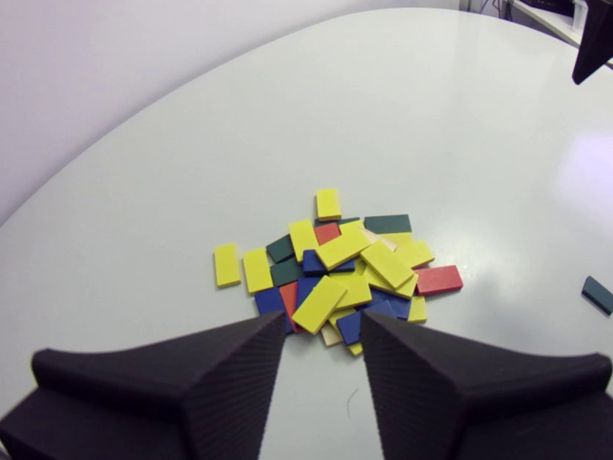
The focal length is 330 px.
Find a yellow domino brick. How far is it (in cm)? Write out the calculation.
Pixel: (329, 291)
Edges: (302, 327), (336, 281)
Size in the image = sqrt((336 - 302)**2 + (327 - 281)**2) = 57 px
Physical size ~ 4.3 cm
Depth = focal length * physical size / size in the image = 330 * 4.3 / 57 = 24.9 cm
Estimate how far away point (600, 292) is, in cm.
23.0
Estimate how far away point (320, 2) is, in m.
0.675
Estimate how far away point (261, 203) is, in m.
0.337
